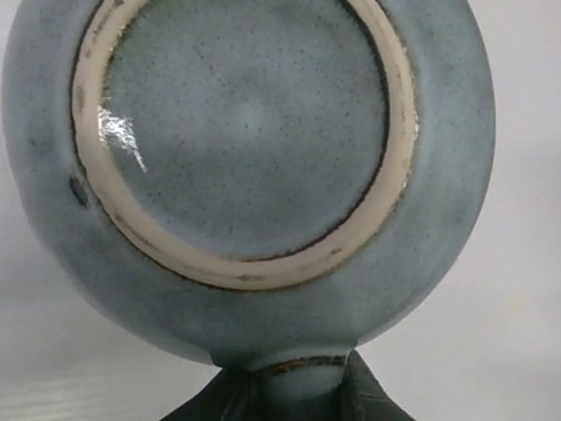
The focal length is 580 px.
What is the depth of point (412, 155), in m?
0.10
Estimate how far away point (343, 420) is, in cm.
9.5
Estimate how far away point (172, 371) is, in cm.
23.4
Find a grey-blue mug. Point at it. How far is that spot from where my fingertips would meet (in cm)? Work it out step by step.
Where the fingertips would meet: pixel (305, 358), depth ≈ 14.9 cm
Grey-blue mug: pixel (251, 117), depth ≈ 9.8 cm
Forward = object depth − fingertip depth = 9.8 − 14.9 = -5.1 cm
Right of the fingertips ≈ -0.7 cm
Down from the fingertips ≈ -4.6 cm
Total distance = √(forward² + right² + down²) = √((-5.1)² + (-0.7)² + (-4.6)²) = 6.9 cm
